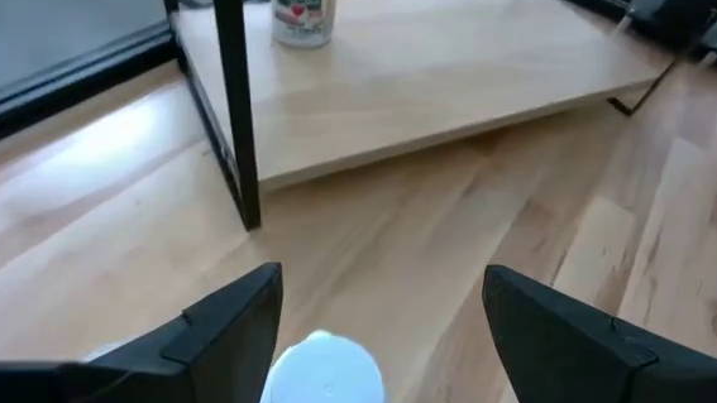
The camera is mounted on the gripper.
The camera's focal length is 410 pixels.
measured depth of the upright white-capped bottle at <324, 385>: 14.2 cm
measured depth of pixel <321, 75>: 32.1 cm
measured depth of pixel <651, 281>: 29.7 cm
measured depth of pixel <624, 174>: 36.7 cm
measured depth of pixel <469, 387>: 23.0 cm
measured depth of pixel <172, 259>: 25.1 cm
